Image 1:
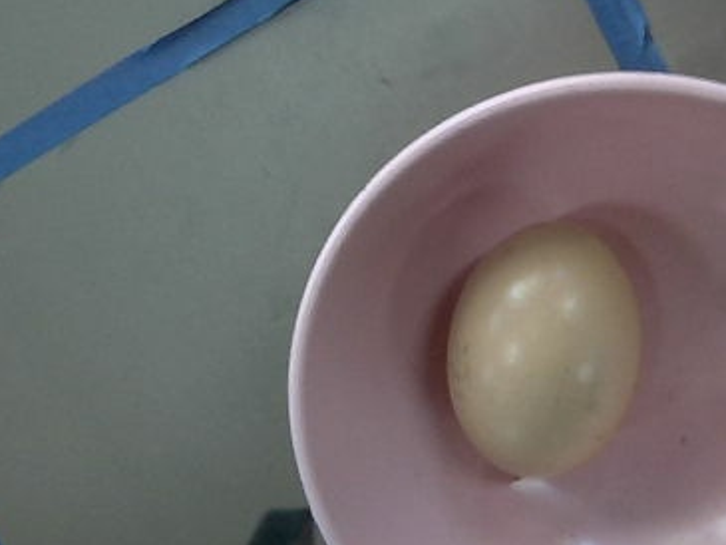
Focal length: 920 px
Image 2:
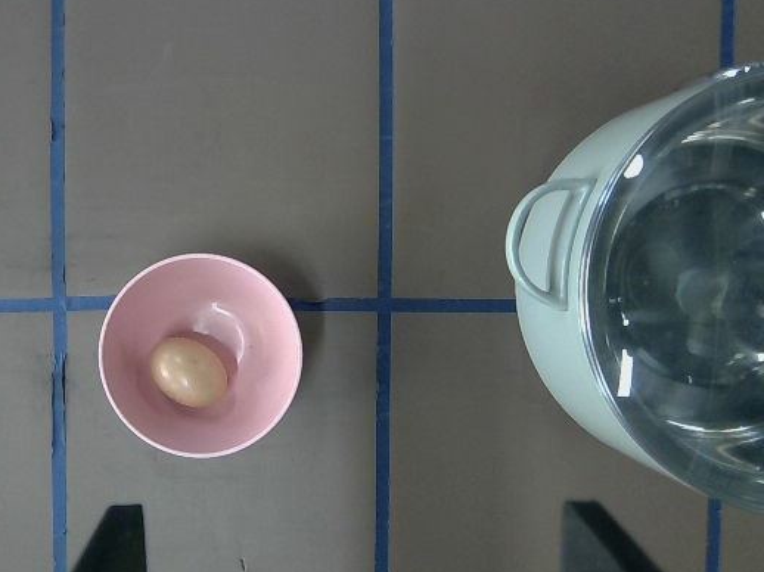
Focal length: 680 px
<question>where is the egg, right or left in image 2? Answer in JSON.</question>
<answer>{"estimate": "left"}</answer>
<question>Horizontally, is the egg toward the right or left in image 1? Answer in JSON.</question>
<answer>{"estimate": "right"}</answer>
